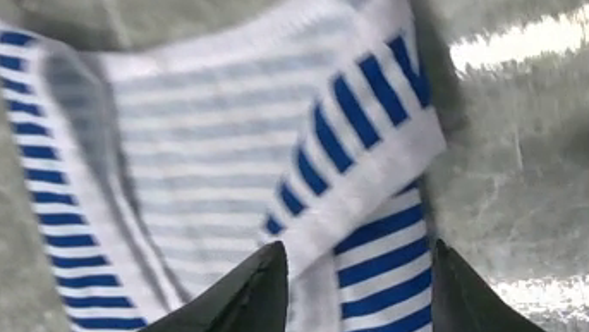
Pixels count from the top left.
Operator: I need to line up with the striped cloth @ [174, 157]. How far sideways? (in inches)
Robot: Left by 2.8 inches
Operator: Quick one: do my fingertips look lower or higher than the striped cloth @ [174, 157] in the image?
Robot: Lower
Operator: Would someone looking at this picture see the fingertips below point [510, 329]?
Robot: No
